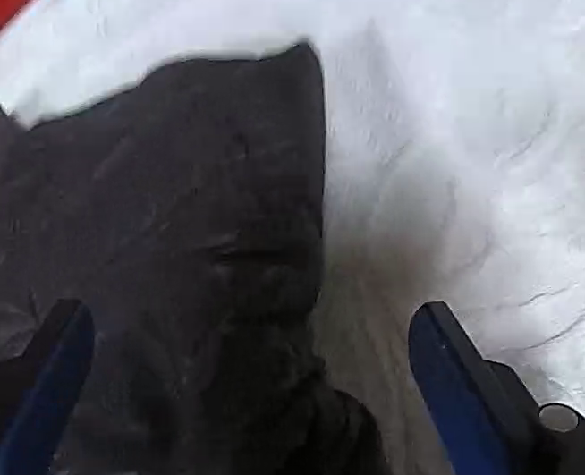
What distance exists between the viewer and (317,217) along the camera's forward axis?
0.18 m

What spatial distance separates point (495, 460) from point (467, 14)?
19.8cm

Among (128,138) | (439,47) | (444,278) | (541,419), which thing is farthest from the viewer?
(128,138)

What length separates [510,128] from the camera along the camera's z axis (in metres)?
0.19

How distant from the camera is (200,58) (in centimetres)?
24.5

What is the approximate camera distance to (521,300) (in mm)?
169

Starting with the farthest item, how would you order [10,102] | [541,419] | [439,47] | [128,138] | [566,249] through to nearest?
1. [10,102]
2. [128,138]
3. [439,47]
4. [566,249]
5. [541,419]

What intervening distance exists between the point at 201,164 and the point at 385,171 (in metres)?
0.07

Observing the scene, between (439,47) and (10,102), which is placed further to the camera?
(10,102)

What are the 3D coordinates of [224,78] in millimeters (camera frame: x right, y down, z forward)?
(-28, -66, 221)

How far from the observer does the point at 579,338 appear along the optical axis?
0.15 meters

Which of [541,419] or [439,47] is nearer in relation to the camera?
[541,419]

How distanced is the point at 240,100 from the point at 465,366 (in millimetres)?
146

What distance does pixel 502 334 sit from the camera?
169 mm

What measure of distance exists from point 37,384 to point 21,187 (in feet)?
0.84

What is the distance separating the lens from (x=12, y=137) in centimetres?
34.0

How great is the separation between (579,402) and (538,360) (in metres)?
0.02

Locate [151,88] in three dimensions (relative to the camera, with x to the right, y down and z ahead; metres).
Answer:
(-0.069, -0.072, 0.256)

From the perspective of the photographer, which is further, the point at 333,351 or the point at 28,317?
the point at 28,317

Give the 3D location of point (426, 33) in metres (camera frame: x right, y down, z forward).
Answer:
(0.060, -0.088, 0.226)

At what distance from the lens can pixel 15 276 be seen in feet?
0.81

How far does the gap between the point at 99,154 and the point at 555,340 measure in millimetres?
226

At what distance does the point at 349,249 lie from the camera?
0.21 metres
